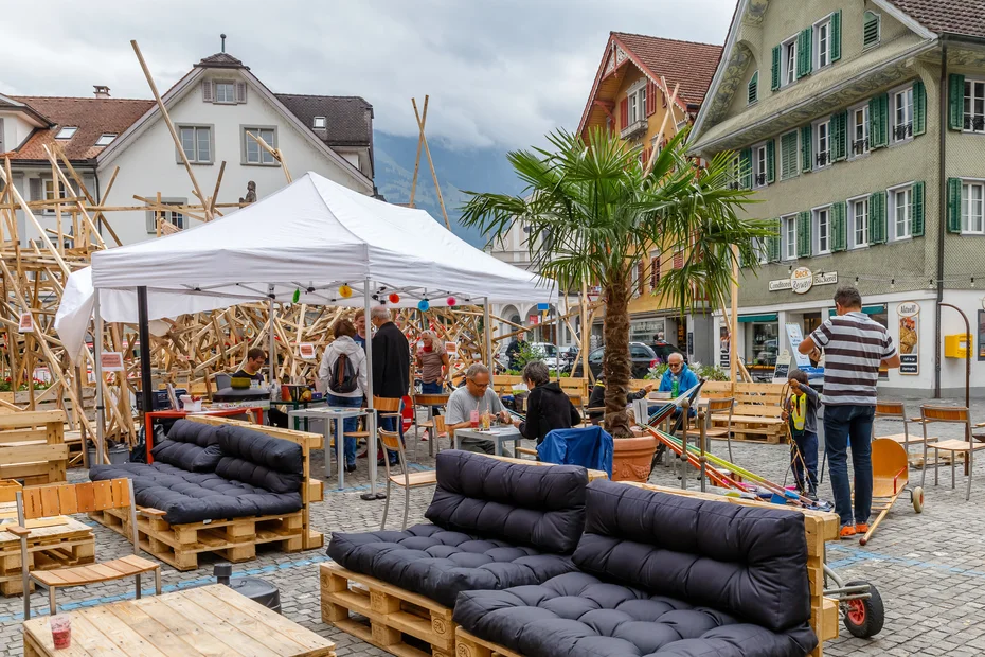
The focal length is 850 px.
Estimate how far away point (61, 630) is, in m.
3.729
